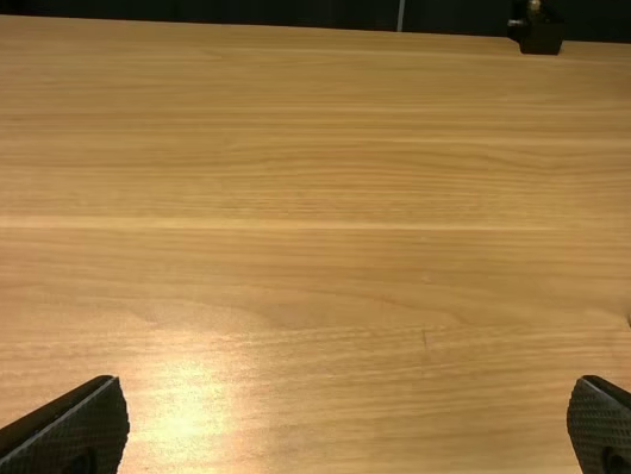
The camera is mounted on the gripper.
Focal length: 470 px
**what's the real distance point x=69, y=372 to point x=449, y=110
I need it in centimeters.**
36.5

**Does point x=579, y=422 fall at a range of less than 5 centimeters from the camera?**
Nope.

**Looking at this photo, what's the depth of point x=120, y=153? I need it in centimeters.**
36.6

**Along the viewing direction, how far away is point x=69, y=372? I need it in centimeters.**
22.9

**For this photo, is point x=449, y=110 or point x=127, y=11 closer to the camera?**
point x=449, y=110

